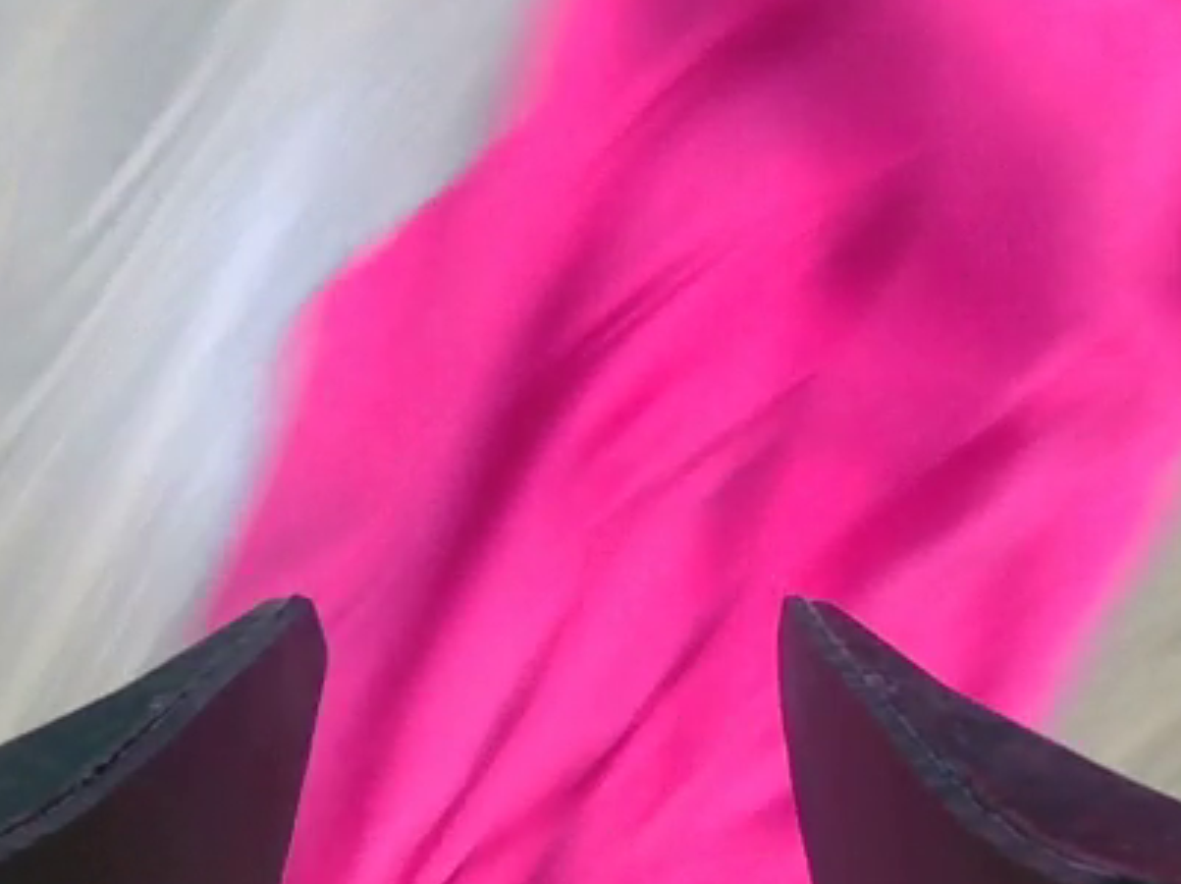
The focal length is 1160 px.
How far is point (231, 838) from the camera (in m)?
0.116
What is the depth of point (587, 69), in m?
0.247
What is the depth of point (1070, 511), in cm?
27.0
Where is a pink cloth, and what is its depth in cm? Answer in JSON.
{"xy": [952, 128], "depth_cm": 24.8}
